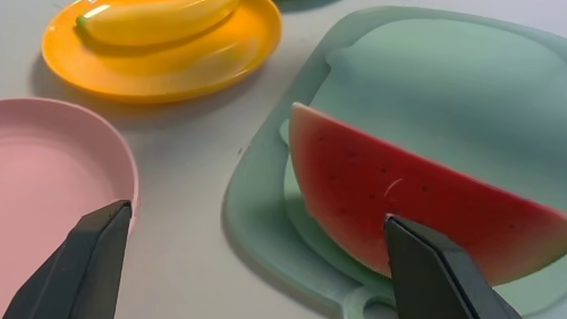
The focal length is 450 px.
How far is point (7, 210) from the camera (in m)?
0.275
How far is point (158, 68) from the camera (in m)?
0.371
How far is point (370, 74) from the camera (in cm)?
35.4
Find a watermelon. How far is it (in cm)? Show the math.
Location: (357, 178)
Edges: (295, 169), (537, 270)
Span in pixels = √((537 - 295)² + (270 - 169)²) = 262 px
Physical span ≈ 10.8 cm
Depth = focal length · physical span / span in pixels = 450 · 10.8 / 262 = 18.5 cm
